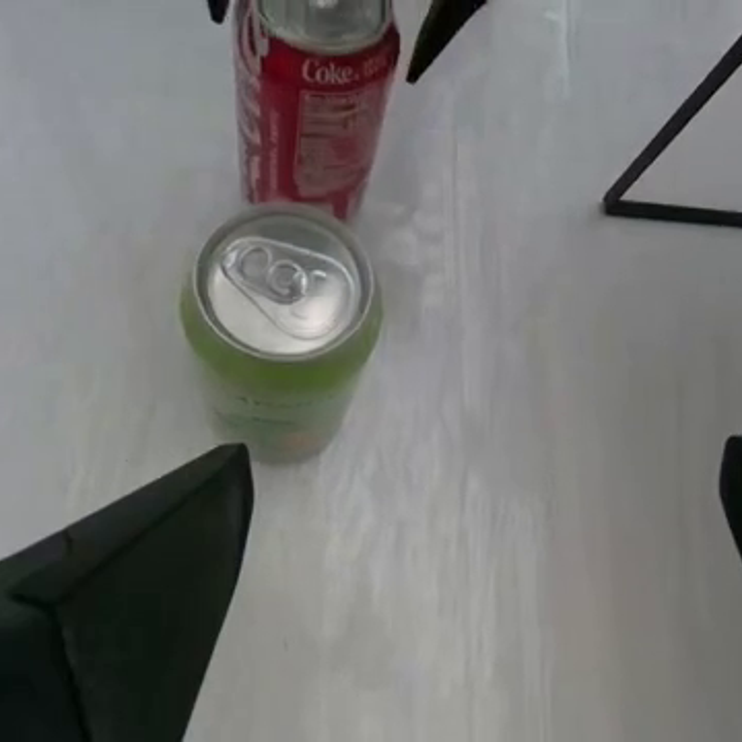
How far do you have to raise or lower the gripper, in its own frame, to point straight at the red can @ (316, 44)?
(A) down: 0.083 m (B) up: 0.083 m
B
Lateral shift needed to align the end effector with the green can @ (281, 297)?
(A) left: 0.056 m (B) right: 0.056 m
A
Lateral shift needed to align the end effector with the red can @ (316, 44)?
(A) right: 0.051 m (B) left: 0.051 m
B
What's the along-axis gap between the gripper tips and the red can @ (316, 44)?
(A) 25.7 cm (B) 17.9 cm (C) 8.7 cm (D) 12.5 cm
B
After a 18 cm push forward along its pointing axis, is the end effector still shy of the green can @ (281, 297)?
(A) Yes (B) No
B
